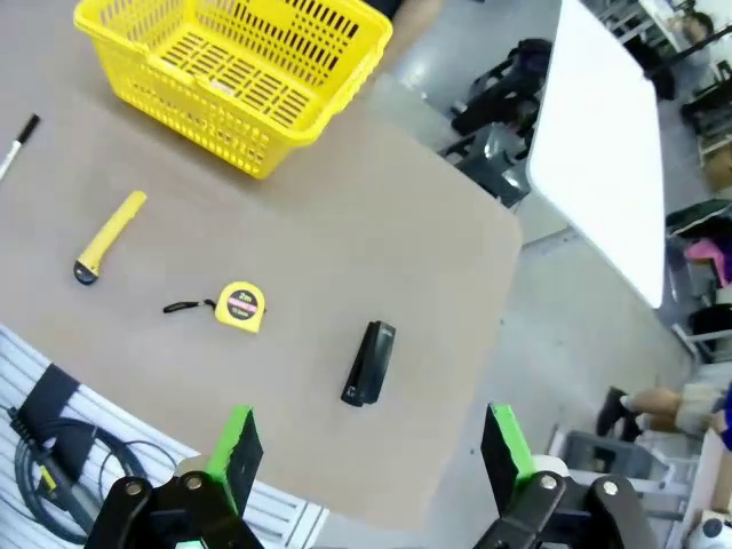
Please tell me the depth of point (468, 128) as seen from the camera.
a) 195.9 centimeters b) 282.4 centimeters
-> a
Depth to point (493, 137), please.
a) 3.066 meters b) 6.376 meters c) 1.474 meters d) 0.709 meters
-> c
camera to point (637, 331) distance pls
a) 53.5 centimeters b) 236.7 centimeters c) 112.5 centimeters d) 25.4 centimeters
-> b
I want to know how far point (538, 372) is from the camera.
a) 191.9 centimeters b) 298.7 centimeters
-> a
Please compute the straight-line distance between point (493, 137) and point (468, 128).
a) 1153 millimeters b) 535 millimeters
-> b
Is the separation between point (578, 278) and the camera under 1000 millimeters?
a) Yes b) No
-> b
